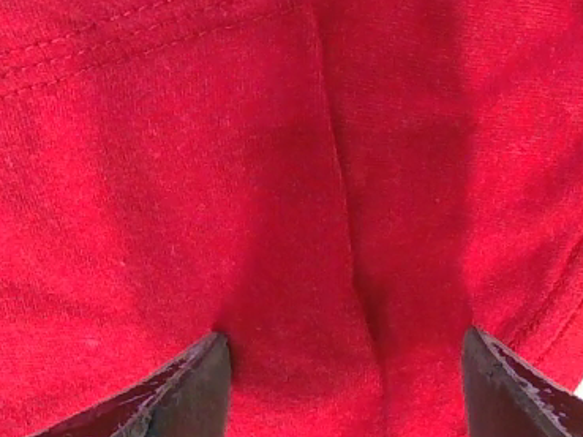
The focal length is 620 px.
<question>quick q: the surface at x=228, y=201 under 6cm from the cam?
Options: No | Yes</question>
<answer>No</answer>
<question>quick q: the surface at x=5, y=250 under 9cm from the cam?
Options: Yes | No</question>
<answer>No</answer>
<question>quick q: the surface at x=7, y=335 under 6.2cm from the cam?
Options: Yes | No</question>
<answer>No</answer>
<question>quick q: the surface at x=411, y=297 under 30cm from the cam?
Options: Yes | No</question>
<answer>Yes</answer>
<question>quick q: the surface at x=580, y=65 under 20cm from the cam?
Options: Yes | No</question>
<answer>Yes</answer>
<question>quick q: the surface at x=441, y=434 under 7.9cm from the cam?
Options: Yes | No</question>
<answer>No</answer>
